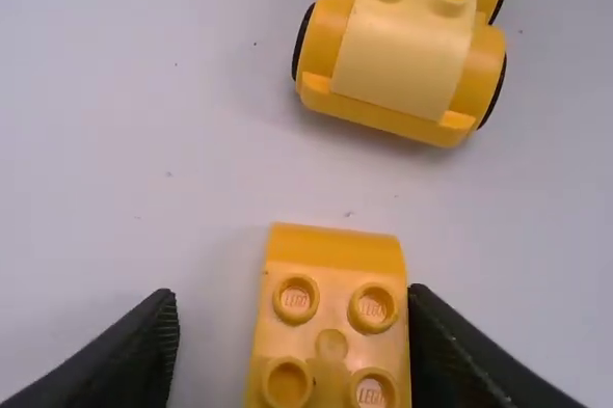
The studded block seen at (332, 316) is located 0.013 m from the end effector's fingertips.
